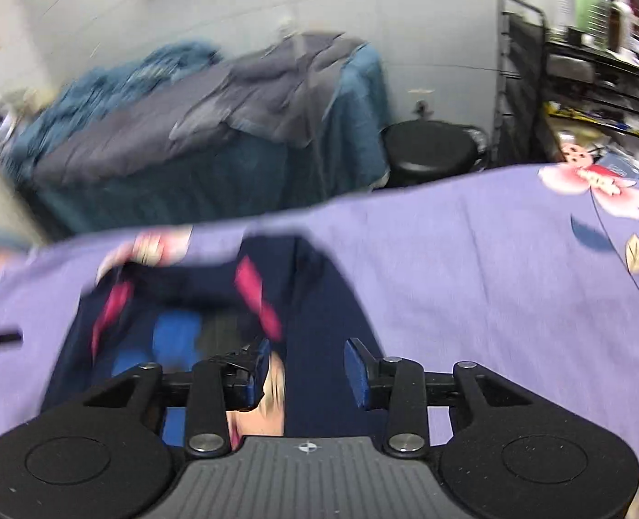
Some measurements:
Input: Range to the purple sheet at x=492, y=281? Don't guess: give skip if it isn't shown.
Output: 278 millimetres, roughly.
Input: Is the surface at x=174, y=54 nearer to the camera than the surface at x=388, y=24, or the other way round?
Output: The surface at x=388, y=24 is nearer the lens.
